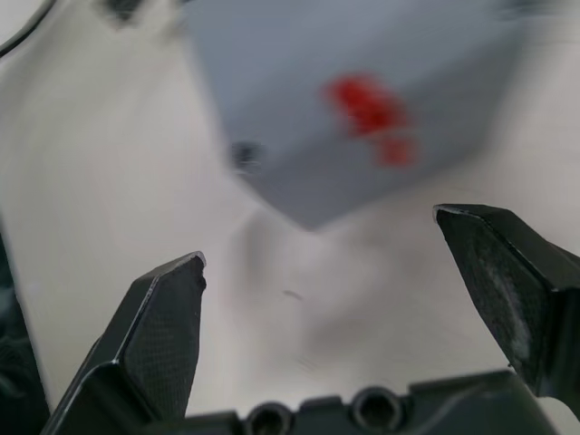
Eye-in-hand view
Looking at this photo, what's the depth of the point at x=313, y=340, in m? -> 0.110 m.
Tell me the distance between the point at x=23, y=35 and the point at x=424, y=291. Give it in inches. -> 9.5 in.
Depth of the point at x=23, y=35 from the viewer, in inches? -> 7.6 in.
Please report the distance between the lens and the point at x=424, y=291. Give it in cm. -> 10.3 cm.
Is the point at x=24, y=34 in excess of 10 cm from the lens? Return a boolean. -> True
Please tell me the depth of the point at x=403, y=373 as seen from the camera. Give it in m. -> 0.099 m.
